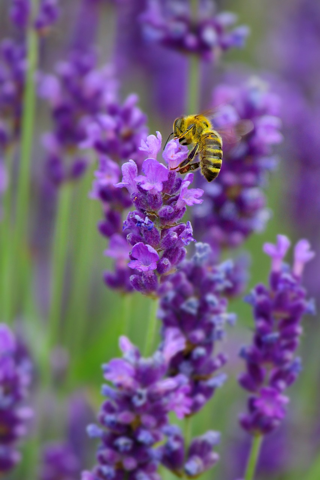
- larger camera distance the honey bee at (203, 143) or the lavender stalk at (59, 261): lavender stalk
